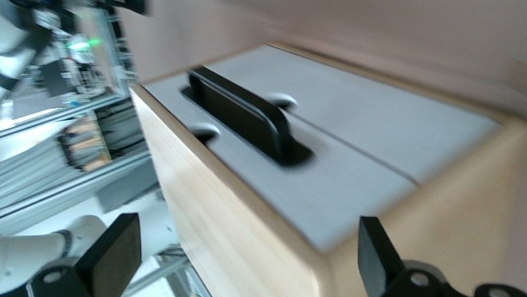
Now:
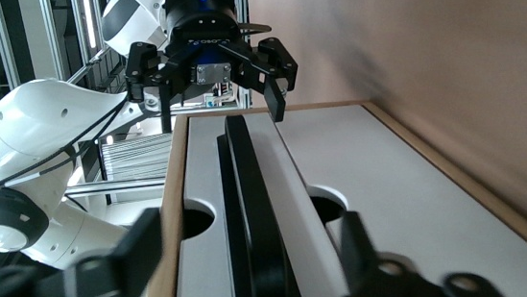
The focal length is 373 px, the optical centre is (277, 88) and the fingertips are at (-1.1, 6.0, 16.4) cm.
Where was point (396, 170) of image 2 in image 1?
[313, 75]
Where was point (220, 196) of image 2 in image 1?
[212, 119]
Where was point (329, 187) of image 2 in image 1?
[279, 93]
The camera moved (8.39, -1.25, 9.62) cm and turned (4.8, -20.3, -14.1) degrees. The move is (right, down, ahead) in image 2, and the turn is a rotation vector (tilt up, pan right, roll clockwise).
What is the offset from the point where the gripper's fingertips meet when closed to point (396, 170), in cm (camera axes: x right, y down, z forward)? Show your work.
In image 1: (313, 75)
Lens distortion: small
Corrected for the turn = (313, 75) rotated by (-4.8, 20.3, 14.1) degrees = (455, 134)
Disparity in x = 455 - 396 = 59 px
Pixels from centre = 455 - 277 = 178 px
Depth = (focal length × move right - pixels from centre × move ahead) / disparity = (373 × 8.39 - 178 × 9.62) / 59 = (3129.47 - 1712.36) / 59 = 1417.11 / 59 = 24.0 cm
Right of the camera = (x - centre x) × depth / focal length = (396 - 277) × 24.0 / 373 = 7.7 cm
Down from the camera = (y - centre y) × depth / focal length = (170 - 88) × 24.0 / 373 = 5.3 cm
From the fingertips = (right, down, depth) - fingertips = (7.7, 5.3, 24.0) - (-1.1, 6.0, 16.4) = (8.8, -0.7, 7.6) cm
If I closed now, would that point be between the fingertips? no
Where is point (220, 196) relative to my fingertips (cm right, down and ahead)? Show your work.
In image 1: (212, 119)
Lens distortion: small
Corrected for the turn = (212, 119) rotated by (-4.8, 20.3, 14.1) degrees = (335, 150)
Disparity in x = 335 - 220 = 115 px
Pixels from centre = 335 - 277 = 58 px
Depth = (focal length × move right - pixels from centre × move ahead) / disparity = (373 × 8.39 - 58 × 9.62) / 115 = (3129.47 - 557.96) / 115 = 2571.51 / 115 = 22.4 cm
Right of the camera = (x - centre x) × depth / focal length = (220 - 277) × 22.4 / 373 = -3.4 cm
Down from the camera = (y - centre y) × depth / focal length = (196 - 88) × 22.4 / 373 = 6.5 cm
From the fingertips = (right, down, depth) - fingertips = (-3.4, 6.5, 22.4) - (-1.1, 6.0, 16.4) = (-2.3, 0.5, 6.0) cm
If I closed now, would that point be between the fingertips? no
